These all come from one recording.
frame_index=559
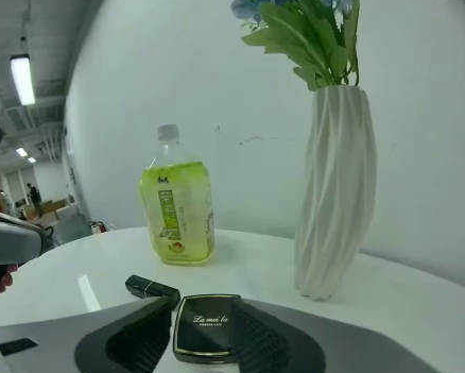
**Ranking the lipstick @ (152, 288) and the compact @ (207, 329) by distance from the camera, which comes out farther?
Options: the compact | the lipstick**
the lipstick

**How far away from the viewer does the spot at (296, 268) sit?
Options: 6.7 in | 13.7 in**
6.7 in

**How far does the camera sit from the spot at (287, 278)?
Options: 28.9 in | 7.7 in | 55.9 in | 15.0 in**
7.7 in

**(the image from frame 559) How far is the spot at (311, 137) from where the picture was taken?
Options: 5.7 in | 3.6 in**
5.7 in

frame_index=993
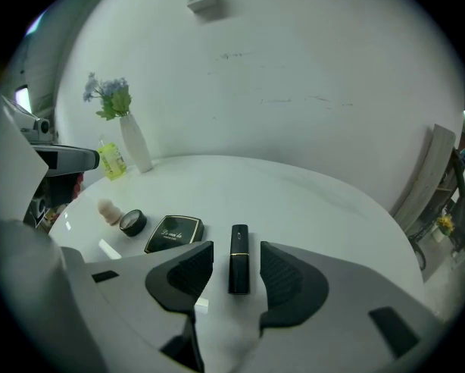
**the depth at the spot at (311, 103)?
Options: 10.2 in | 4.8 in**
10.2 in

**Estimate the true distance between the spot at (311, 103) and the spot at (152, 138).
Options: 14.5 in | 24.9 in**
24.9 in

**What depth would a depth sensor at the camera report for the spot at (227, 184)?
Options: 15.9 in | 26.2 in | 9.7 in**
9.7 in

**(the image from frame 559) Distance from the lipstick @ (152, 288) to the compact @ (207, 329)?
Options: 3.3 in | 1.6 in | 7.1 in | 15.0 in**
3.3 in

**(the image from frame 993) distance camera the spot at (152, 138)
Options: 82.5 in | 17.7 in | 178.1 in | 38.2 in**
17.7 in

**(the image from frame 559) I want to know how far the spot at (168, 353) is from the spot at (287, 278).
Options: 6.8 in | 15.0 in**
6.8 in

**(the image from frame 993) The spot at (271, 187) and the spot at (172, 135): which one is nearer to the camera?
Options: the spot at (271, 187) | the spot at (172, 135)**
the spot at (271, 187)

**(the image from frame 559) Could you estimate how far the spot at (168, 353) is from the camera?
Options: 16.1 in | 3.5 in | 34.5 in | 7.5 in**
3.5 in

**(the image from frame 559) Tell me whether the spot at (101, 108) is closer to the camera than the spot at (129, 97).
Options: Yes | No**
No

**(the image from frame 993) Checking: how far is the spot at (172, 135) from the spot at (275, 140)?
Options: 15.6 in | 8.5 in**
15.6 in

